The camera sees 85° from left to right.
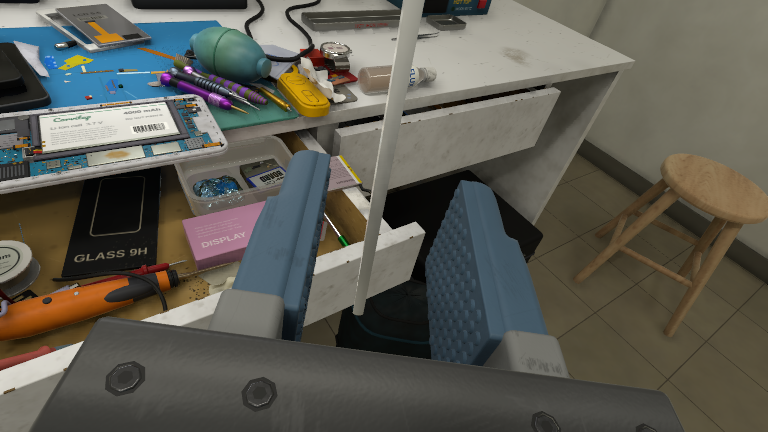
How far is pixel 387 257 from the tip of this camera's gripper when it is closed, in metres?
0.27

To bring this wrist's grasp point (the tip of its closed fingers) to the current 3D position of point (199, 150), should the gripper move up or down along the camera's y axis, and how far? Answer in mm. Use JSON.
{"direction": "up", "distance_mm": 61}

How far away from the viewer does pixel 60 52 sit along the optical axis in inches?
19.31

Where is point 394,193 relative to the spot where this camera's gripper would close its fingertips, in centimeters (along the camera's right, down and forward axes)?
(2.7, -5.8, 95.0)

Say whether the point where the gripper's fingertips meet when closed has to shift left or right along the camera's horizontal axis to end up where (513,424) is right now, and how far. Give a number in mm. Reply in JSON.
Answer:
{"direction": "right", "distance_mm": 20}

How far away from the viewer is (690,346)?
132.0 cm

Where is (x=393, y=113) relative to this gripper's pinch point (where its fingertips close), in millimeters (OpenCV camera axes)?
(3, -31, -3)

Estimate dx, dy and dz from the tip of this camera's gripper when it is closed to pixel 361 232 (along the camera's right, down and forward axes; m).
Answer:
(-0.024, 0.018, 0.314)

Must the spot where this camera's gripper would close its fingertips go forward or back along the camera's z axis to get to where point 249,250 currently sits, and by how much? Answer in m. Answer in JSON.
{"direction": "back", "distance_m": 0.046}

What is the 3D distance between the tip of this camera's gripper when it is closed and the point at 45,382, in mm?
268

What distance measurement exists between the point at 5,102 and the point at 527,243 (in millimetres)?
976

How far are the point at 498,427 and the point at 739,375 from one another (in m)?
1.67

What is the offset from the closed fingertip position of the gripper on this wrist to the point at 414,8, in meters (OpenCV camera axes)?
(0.008, -0.053, -0.024)

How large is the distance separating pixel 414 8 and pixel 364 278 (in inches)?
4.34

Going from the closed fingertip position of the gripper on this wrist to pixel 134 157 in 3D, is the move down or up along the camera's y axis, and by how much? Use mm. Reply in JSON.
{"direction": "up", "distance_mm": 51}

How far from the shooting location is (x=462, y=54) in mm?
719

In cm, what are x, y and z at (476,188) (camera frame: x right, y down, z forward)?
(2.6, -0.8, 11.8)

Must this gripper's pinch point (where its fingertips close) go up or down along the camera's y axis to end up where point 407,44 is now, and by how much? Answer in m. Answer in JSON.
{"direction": "up", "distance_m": 0.046}

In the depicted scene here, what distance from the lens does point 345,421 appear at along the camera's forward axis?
0.191 feet

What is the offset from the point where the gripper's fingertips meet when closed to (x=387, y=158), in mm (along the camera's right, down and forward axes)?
(1, -19, 8)
